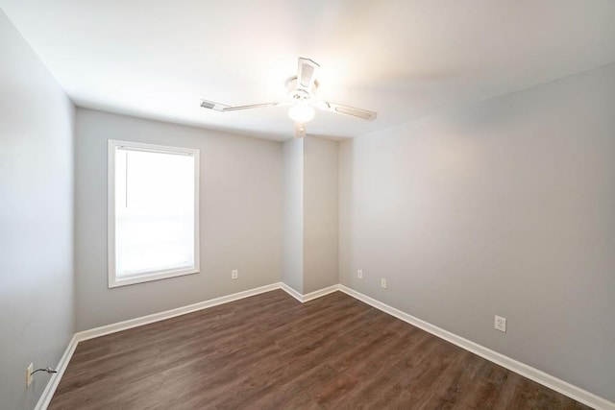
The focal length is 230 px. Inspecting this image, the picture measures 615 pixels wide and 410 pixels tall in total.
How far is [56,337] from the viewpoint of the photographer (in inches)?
71.3

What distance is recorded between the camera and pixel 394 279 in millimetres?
2928

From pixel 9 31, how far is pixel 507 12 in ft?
8.61

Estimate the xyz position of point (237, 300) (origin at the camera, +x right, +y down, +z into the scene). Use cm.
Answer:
(-101, 137, 328)

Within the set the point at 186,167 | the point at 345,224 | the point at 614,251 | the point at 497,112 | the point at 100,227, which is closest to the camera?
the point at 614,251

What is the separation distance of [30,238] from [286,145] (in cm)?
284

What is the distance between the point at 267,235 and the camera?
3643 millimetres

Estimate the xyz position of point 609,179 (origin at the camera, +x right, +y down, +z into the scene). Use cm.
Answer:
(211, -18, 158)

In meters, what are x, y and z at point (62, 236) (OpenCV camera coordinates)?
(-2.13, 0.28, 1.98)

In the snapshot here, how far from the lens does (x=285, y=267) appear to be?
366cm

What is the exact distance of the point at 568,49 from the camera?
1435 mm

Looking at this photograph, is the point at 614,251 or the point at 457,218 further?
the point at 457,218

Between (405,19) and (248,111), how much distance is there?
1684 millimetres

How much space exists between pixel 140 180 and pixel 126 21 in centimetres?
189

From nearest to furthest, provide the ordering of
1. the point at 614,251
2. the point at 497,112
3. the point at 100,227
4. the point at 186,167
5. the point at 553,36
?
1. the point at 553,36
2. the point at 614,251
3. the point at 497,112
4. the point at 100,227
5. the point at 186,167

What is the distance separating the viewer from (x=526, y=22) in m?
1.21

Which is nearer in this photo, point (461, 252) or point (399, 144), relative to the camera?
point (461, 252)

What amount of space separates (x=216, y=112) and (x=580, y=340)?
12.1 feet

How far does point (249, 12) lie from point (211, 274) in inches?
116

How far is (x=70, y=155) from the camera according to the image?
2.17 metres

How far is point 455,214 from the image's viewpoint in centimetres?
235

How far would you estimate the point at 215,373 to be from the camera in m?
1.92

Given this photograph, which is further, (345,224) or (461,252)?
(345,224)
